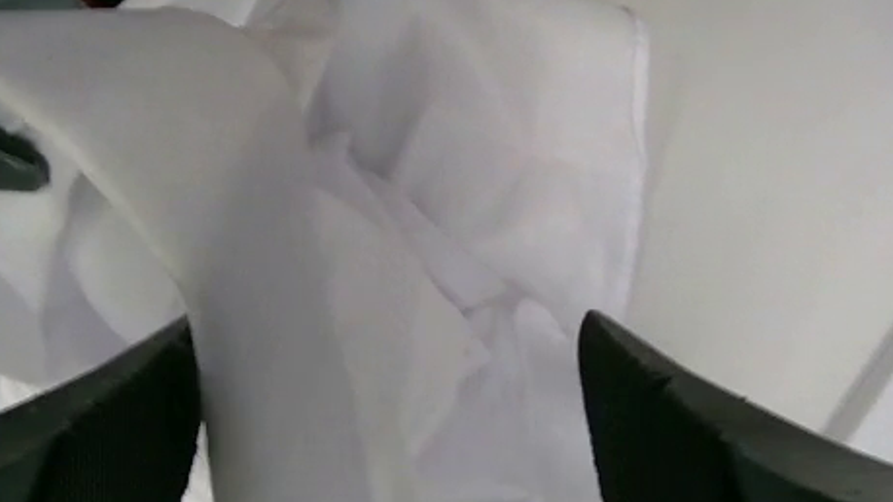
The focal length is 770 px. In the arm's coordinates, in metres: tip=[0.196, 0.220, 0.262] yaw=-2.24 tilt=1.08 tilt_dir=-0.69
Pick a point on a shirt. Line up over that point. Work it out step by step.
Shirt: at (469, 255)
Going straight down, the gripper lands at: (377, 359)
Offset right in the image ≈ 0.045 m
Offset up in the image ≈ 0.051 m
Image right, in the arm's axes = (cos(yaw), sin(yaw)) = (cos(-2.24), sin(-2.24)) = (-0.620, -0.784)
Image up, in the arm's axes = (-sin(yaw), cos(yaw)) = (0.784, -0.620)
Move = offset right × image right + offset up × image up = 0.045 × (-0.620, -0.784) + 0.051 × (0.784, -0.620) = (0.012, -0.067) m
New position = tip + move = (0.196, 0.220) + (0.012, -0.067) = (0.208, 0.153) m
Length of the move = √(0.012² + (-0.067)²) = 0.068 m
Already lined up (within 0.02 m)? 0.068 ≥ 0.02, so no
